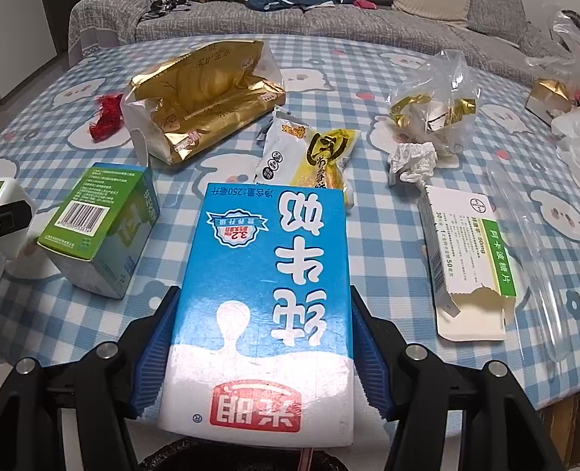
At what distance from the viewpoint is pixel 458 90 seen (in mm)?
226

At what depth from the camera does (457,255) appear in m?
0.173

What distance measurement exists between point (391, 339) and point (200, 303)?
65 millimetres

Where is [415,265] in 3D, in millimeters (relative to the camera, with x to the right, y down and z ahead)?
(88, 22, 194)

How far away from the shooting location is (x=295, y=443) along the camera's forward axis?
7.5cm

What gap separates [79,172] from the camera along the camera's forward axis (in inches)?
9.23

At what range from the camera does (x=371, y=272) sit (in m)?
0.190

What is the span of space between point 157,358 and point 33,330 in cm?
15.3

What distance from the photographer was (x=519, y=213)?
0.231 m

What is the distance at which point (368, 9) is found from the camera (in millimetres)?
937

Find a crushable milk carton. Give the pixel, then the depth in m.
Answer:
[265,300], 0.104 m

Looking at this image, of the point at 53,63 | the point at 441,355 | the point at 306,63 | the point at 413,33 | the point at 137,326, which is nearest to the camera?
the point at 137,326

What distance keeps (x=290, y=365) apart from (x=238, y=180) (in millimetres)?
172

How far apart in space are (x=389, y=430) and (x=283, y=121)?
0.831 ft

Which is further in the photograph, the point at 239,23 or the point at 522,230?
the point at 239,23

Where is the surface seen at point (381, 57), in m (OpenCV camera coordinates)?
(0.164, -0.302, 0.434)

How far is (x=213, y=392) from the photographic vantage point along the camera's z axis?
3.30 inches

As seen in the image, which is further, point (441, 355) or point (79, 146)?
point (79, 146)
